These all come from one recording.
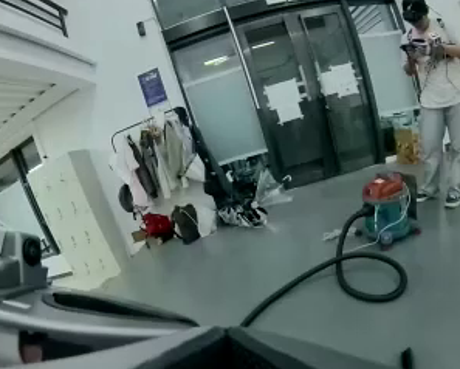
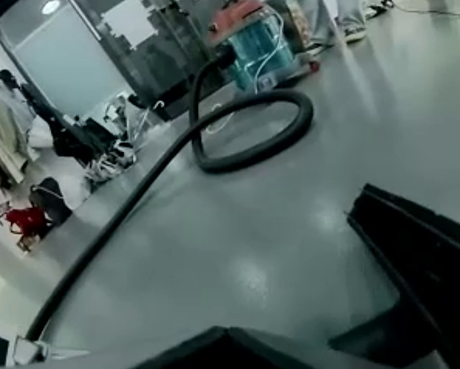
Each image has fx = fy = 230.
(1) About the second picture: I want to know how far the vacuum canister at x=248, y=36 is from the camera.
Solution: approximately 0.90 m
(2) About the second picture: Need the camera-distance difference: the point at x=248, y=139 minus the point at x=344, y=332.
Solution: approximately 0.55 m
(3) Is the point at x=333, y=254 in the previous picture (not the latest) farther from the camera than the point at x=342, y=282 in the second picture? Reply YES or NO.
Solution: YES
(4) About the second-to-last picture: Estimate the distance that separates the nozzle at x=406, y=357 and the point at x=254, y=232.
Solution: approximately 1.81 m
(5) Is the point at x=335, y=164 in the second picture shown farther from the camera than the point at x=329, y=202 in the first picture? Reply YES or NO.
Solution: NO
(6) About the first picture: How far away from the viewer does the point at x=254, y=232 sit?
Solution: approximately 2.37 m
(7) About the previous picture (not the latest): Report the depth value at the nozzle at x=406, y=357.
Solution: approximately 0.63 m
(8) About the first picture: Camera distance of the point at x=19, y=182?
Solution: approximately 3.65 m
